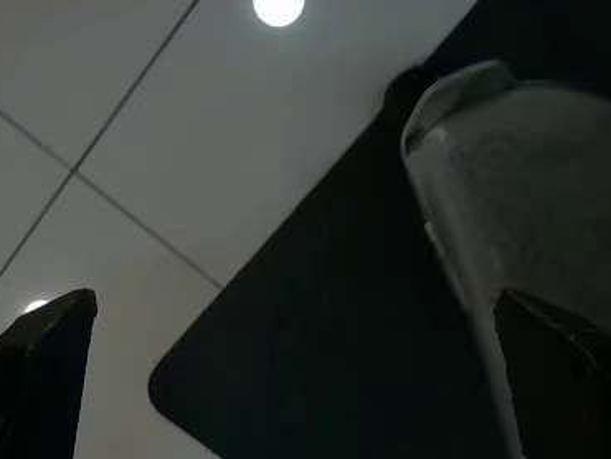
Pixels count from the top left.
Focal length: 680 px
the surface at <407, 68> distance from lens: 62.1 cm
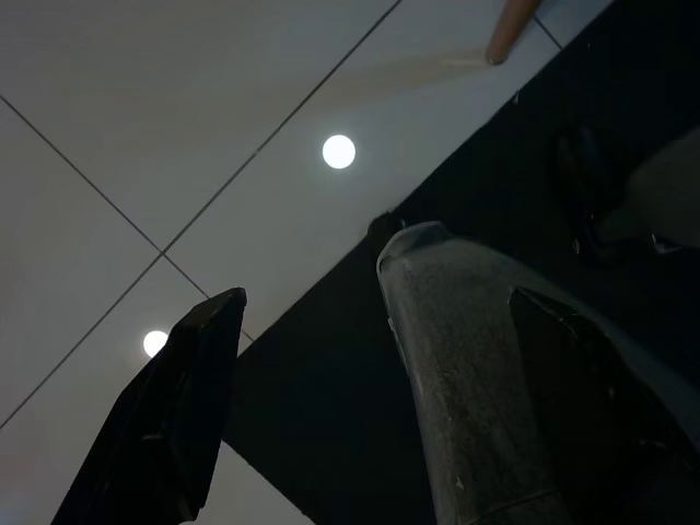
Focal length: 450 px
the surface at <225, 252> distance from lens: 63.7 cm
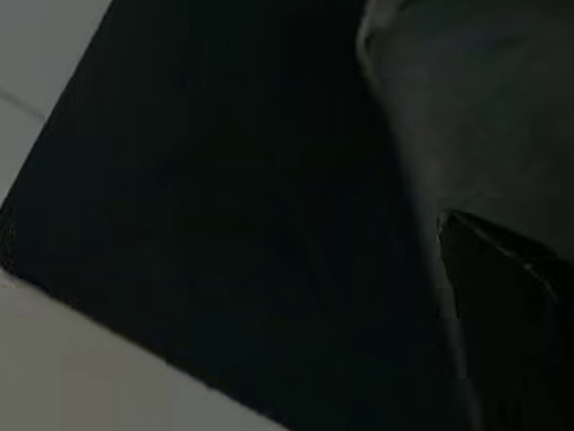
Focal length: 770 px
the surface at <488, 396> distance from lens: 10.4 cm
